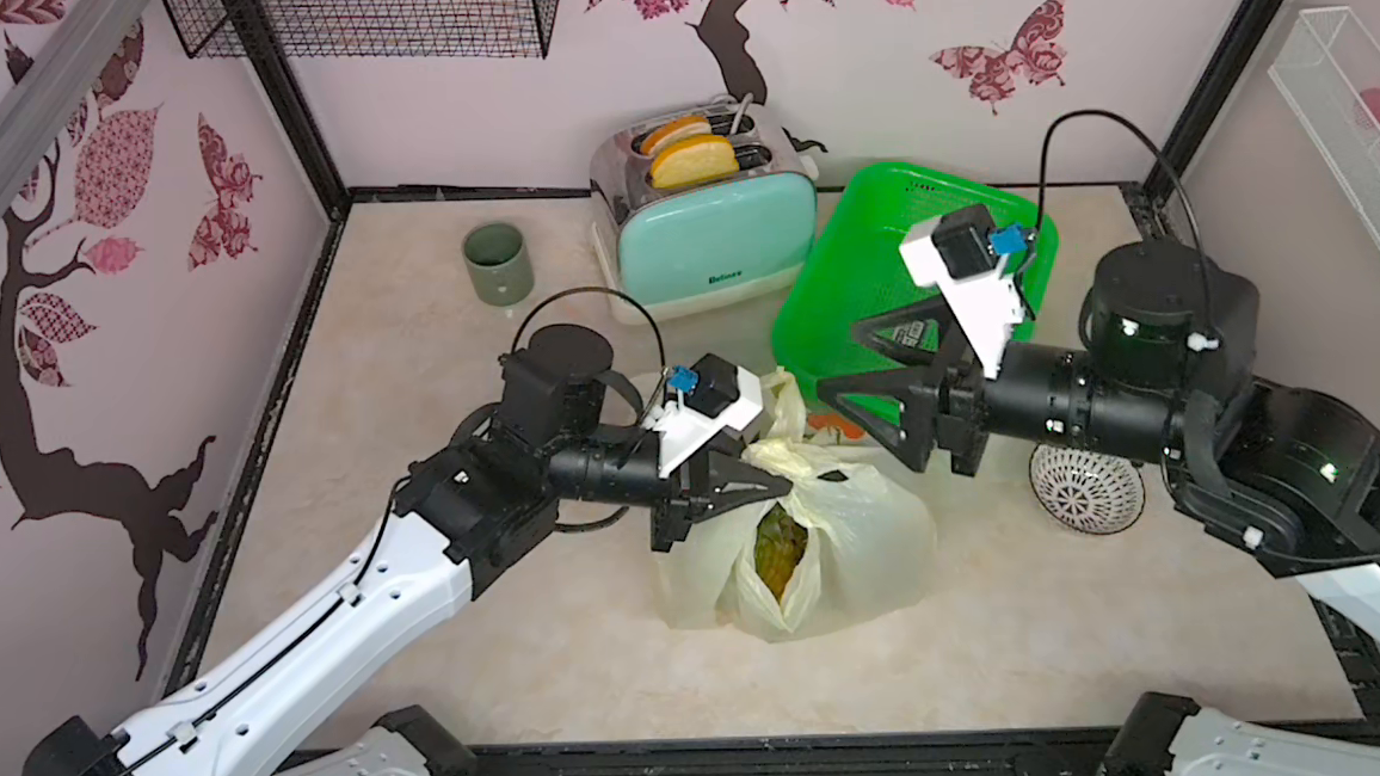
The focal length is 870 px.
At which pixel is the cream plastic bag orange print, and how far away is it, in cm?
(869, 537), 65.5 cm
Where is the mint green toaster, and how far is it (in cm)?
(664, 252), 97.7 cm
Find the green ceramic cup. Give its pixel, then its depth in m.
(497, 258), 1.063 m
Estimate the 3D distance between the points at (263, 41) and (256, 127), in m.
0.120
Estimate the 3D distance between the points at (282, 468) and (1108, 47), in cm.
112.7
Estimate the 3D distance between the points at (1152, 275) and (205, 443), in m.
0.969
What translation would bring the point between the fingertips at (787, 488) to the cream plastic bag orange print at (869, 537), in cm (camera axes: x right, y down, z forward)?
6.2, 3.7, 0.0
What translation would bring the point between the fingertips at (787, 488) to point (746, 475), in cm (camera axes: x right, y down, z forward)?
-3.2, -1.7, -2.8
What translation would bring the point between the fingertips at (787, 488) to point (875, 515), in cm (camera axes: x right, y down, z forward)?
6.6, 1.9, -0.2
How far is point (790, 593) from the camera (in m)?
0.683
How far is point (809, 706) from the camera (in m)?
0.802
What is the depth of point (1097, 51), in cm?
111.7
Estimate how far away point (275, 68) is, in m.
1.062
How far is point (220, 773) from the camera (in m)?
0.411
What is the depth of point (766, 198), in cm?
98.7
